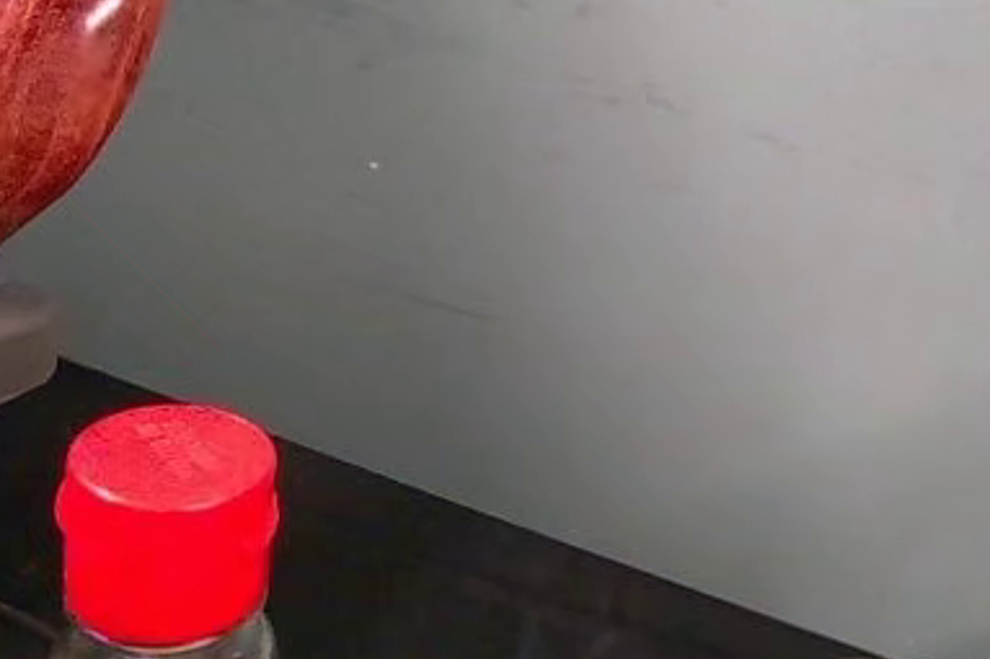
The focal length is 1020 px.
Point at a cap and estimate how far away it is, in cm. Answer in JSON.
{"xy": [169, 512], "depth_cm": 13.5}
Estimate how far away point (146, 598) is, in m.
0.140
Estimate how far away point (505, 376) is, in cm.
75.2
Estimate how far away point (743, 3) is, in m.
0.612
